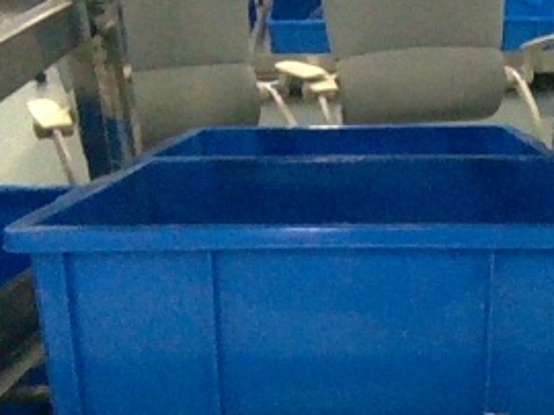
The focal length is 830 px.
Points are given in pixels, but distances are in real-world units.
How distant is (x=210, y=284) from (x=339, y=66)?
1.34m

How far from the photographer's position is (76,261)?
575 mm

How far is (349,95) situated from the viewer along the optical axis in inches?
72.55

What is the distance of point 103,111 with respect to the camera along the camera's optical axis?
3.926 feet

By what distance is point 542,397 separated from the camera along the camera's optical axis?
56.0cm

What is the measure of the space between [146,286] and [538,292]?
26.4 cm

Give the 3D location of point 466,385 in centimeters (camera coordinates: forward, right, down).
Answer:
(56.3, 13.2, 12.5)

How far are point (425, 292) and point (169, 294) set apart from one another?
6.79 inches

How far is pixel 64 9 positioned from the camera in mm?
1106

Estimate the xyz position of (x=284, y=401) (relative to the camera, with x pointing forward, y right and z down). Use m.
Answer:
(0.583, 0.005, 0.137)

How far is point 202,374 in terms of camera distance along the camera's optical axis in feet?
1.91

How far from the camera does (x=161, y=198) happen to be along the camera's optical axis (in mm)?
901

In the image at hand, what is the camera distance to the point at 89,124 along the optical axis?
1225 mm

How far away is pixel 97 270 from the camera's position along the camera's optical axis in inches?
22.62

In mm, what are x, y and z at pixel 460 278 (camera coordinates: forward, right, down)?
(543, 123, 47)
